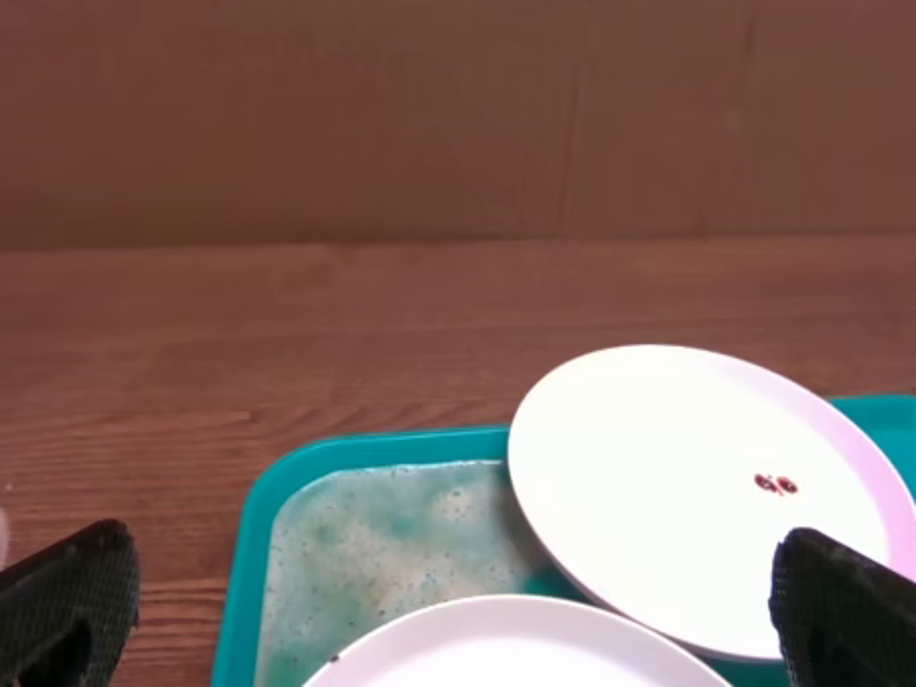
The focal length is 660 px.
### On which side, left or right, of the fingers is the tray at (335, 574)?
left

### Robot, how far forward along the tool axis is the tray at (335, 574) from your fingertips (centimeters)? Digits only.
13.8

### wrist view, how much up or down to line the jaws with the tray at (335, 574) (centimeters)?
15.2 down

